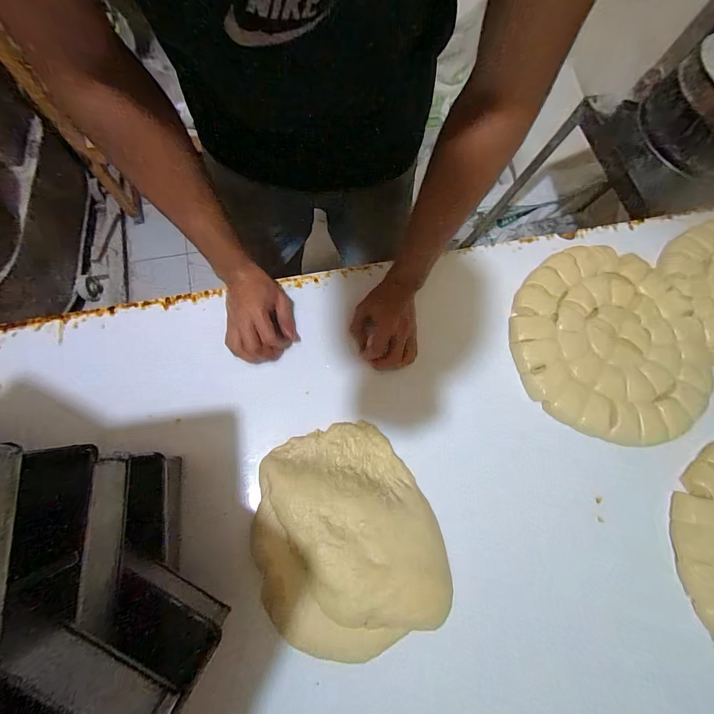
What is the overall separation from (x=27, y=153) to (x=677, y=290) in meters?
1.892

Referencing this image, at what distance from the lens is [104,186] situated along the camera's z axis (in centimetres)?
136.9

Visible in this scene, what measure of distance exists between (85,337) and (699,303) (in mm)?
981

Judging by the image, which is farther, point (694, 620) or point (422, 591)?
point (694, 620)

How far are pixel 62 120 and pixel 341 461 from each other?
1406 mm

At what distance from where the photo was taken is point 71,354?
0.462 meters

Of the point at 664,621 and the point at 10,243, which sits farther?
the point at 10,243

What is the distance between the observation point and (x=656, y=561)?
45.2 centimetres

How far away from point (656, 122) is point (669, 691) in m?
1.093

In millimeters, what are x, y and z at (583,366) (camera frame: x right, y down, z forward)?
(351, 15, 505)

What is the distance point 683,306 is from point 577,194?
3.134 feet

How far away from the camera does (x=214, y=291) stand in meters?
0.510

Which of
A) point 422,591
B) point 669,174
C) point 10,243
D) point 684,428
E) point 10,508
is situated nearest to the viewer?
point 10,508

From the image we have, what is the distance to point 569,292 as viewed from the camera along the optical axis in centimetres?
54.9

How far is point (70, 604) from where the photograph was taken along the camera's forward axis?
0.223 m

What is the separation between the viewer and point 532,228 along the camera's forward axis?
3.888 feet

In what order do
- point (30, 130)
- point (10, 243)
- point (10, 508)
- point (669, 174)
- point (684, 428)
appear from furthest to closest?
1. point (30, 130)
2. point (10, 243)
3. point (669, 174)
4. point (684, 428)
5. point (10, 508)

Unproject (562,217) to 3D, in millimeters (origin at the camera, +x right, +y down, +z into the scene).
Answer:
(778, -526, 1234)

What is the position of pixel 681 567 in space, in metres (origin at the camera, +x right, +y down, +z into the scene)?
(0.442, 0.288, 0.446)

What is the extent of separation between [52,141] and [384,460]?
5.687ft

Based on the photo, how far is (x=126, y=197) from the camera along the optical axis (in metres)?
1.436

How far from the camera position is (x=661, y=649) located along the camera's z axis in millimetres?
419

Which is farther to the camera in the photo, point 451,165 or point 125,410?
point 125,410
